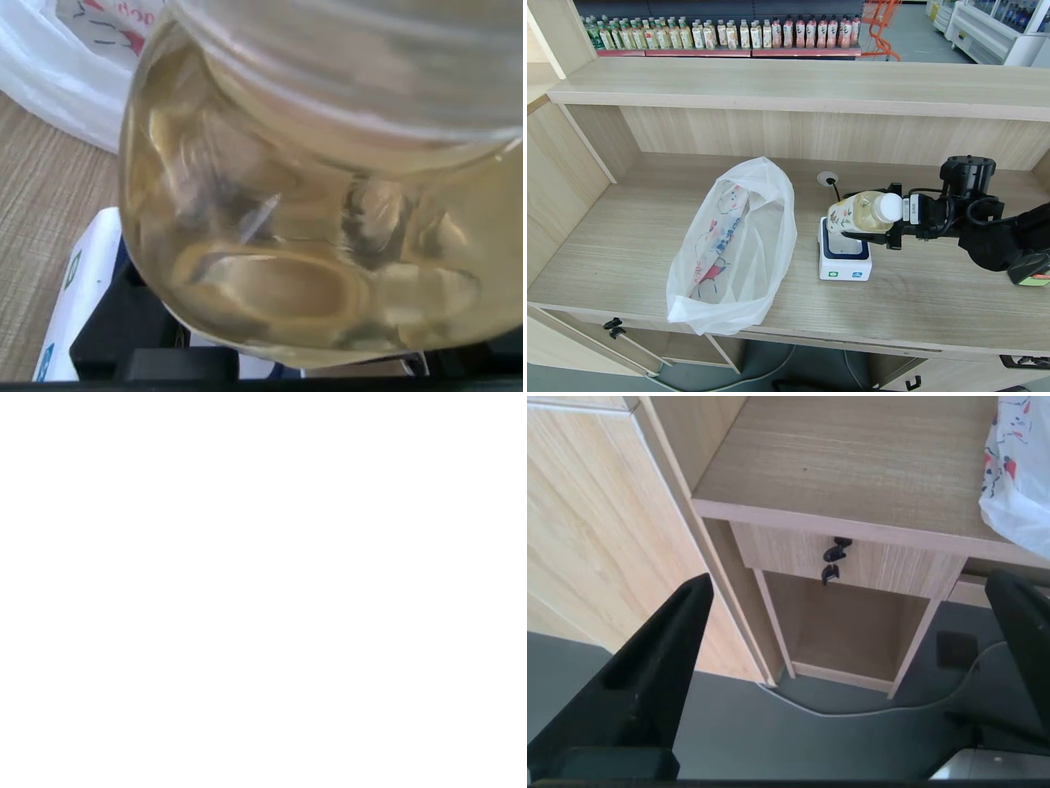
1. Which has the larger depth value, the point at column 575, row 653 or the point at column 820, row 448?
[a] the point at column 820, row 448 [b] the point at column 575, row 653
b
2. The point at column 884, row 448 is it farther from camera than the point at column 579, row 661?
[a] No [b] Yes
a
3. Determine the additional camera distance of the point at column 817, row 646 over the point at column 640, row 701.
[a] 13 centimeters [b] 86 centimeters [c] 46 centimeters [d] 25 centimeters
b
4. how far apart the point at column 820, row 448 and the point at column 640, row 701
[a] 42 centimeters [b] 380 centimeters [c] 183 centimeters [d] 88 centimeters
a
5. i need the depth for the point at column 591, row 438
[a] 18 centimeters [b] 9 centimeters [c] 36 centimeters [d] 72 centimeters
c
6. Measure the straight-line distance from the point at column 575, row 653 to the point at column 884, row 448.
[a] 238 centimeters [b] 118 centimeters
b
